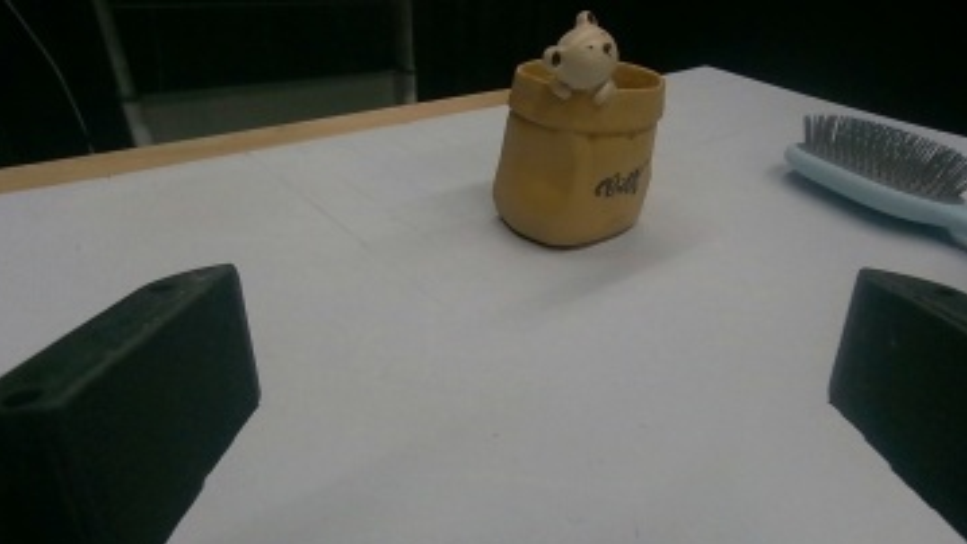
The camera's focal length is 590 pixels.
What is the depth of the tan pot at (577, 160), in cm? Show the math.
Actual span ≈ 7.2 cm
Edges: (560, 245), (588, 94)
Apparent span = sqrt((588 - 560)^2 + (245 - 94)^2) = 154 px
Distance from the camera = focal length * actual span / apparent span = 590 * 7.2 / 154 = 27.6 cm
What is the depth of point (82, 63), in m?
1.293
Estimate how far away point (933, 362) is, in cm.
7.1
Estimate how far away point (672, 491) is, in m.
0.179
